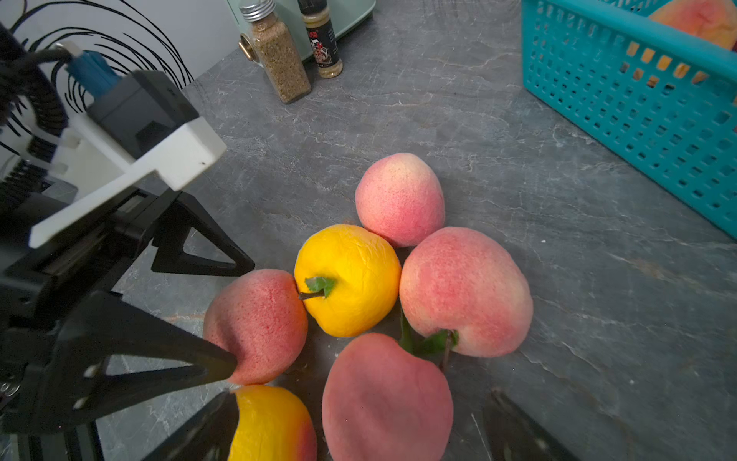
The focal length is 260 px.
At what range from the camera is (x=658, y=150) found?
0.194 m

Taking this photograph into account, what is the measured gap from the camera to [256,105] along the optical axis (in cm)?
41.4

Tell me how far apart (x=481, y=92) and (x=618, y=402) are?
30.0 centimetres

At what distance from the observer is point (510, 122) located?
28.2cm

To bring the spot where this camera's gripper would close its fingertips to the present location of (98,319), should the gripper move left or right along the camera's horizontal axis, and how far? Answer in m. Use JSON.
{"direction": "left", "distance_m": 0.110}

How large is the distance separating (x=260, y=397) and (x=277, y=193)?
0.700 ft

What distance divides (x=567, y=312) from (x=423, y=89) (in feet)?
0.938

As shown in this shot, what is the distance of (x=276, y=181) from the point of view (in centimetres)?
32.0

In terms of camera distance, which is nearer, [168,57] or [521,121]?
[521,121]

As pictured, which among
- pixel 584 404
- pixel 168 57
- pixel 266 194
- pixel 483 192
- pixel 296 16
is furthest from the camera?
pixel 168 57

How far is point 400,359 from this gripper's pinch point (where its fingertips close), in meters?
0.054

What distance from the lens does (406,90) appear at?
349 millimetres

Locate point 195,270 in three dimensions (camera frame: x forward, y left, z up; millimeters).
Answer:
(222, 142, -33)

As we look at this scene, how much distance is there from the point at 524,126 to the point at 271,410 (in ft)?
1.073

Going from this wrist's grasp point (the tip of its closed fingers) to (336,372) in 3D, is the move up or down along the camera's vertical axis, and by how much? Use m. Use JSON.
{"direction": "down", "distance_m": 0.027}

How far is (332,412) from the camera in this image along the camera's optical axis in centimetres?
13.7

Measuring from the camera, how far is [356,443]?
0.124 metres

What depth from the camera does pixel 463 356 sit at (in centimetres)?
18.9

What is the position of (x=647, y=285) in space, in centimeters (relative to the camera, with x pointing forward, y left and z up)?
(18.4, -20.7, -3.8)

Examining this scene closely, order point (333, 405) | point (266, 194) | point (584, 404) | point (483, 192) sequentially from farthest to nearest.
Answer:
1. point (266, 194)
2. point (483, 192)
3. point (584, 404)
4. point (333, 405)

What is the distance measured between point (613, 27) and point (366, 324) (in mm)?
242

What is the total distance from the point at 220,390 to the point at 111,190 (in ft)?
0.558

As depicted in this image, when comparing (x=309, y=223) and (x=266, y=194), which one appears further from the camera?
(x=266, y=194)

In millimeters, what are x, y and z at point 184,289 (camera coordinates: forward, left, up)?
(272, 187, -59)

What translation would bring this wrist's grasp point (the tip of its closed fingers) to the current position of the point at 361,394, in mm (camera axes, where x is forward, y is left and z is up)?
(35, 0, -28)

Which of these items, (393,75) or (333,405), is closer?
(333,405)

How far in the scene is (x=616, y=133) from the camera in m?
0.218
